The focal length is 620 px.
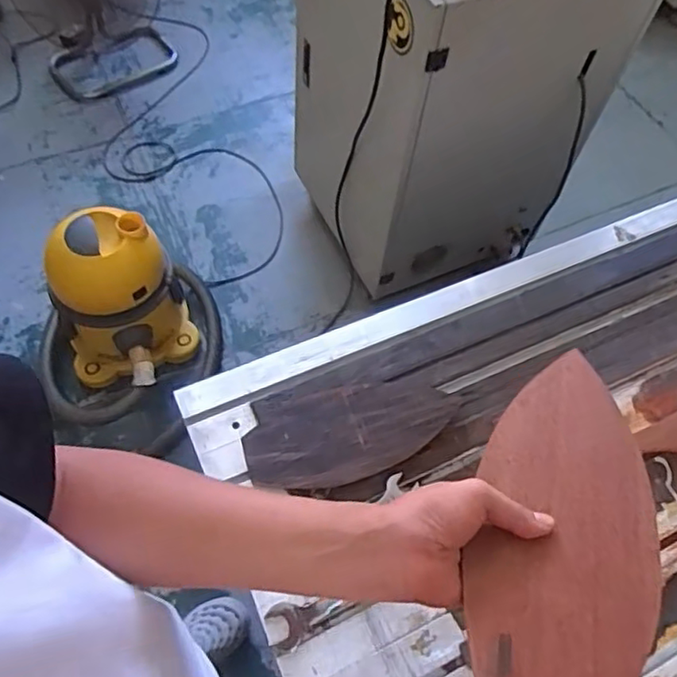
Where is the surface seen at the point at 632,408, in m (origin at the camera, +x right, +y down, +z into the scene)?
(0.416, 0.100, 0.879)

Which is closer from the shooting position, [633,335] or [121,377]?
[633,335]

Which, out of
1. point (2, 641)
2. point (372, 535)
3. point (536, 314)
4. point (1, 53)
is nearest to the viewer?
point (2, 641)

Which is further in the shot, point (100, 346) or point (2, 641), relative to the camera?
point (100, 346)

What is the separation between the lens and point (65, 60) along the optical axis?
2.288m

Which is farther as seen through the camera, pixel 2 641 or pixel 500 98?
pixel 500 98

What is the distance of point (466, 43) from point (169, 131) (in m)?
1.344

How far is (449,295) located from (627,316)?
0.275 m

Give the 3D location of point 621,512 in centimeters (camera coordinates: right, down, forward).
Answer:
(19.5, 12.0, 42.7)

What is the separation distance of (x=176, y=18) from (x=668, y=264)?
2176 millimetres

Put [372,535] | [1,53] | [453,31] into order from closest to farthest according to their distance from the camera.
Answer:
[372,535] < [453,31] < [1,53]

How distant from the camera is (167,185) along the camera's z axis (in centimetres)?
207.8

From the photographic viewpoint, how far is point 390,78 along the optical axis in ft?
4.065

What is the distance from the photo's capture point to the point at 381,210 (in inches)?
63.09

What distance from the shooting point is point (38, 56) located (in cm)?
228.8

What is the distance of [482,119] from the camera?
1.391 metres

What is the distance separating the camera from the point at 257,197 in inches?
80.82

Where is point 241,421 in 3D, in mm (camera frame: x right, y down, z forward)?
(-132, 112, 840)

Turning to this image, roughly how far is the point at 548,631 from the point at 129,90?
2357 millimetres

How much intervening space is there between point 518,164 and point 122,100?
146.3cm

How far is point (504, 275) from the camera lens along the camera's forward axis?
990 millimetres

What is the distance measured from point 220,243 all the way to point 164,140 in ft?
1.677

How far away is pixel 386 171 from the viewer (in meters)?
1.503
